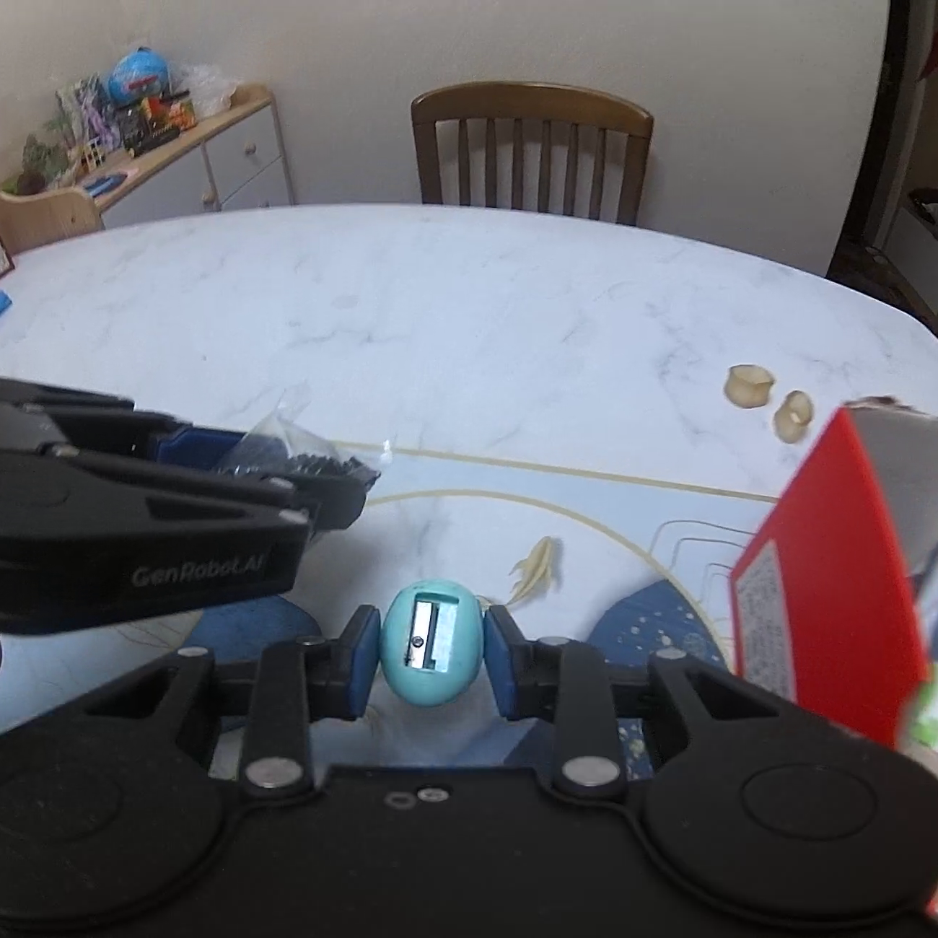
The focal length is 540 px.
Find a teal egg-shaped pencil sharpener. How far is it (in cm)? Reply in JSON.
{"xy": [431, 630], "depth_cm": 12.8}
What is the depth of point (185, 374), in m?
0.330
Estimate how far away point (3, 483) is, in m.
0.079
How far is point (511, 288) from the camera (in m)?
0.363
